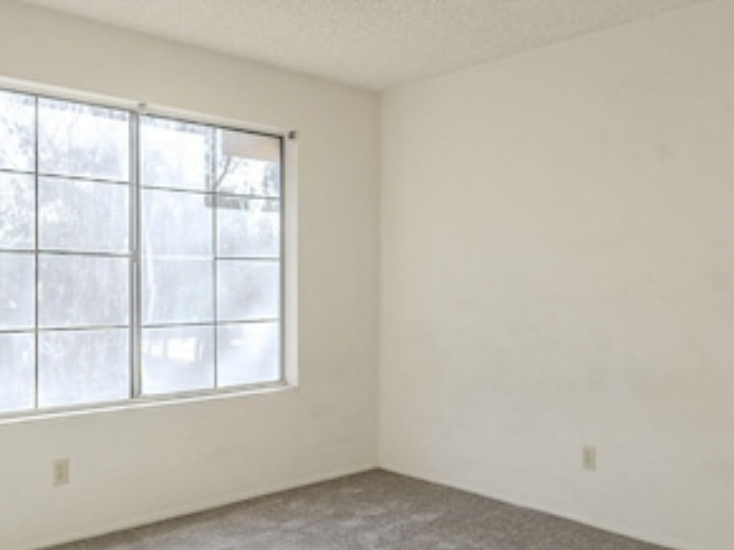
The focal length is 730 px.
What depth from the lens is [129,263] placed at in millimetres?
3928

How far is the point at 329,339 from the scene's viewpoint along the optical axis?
182 inches

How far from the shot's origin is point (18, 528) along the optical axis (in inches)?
134

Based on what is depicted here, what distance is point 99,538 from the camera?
358cm

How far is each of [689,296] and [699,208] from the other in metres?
0.41

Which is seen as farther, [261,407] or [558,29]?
[261,407]

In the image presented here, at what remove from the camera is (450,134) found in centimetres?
441

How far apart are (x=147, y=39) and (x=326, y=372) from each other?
6.98ft

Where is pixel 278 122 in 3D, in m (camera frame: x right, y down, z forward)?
(-0.50, -0.89, 4.39)

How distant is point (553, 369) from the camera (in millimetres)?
3840

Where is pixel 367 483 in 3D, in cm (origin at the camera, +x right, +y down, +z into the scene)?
(1, 128, 444)

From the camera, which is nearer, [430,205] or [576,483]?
[576,483]

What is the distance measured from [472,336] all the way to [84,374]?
82.6 inches

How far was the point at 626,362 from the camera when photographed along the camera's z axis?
352cm

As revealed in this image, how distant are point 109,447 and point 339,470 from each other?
4.89ft

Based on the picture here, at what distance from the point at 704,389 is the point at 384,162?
2498mm

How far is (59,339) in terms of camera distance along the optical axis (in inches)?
145

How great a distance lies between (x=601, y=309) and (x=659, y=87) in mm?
1101

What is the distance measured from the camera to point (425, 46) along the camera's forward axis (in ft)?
12.9

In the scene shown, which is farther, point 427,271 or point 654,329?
point 427,271

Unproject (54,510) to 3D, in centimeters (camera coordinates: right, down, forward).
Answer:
(-145, 111, 352)
